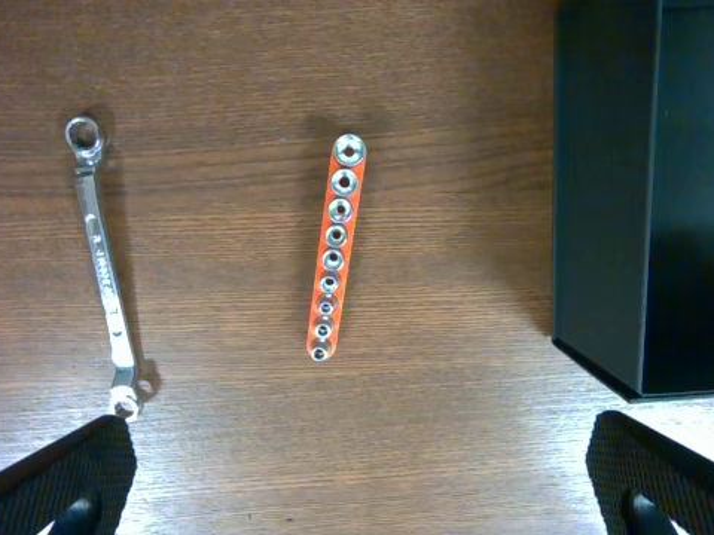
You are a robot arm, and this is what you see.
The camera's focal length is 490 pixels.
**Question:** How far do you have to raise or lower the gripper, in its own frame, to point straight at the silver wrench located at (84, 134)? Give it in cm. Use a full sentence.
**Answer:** The TCP, moving up or down in the gripper frame to center on the silver wrench located at (84, 134), needs to go 2.4 centimetres up.

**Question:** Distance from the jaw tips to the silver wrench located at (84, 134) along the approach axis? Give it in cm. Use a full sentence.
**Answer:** To be level with the silver wrench located at (84, 134), the gripper must still advance 18.9 centimetres.

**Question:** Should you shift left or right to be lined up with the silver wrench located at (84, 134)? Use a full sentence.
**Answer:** Aligning the TCP with the silver wrench located at (84, 134) requires a shift to the left.

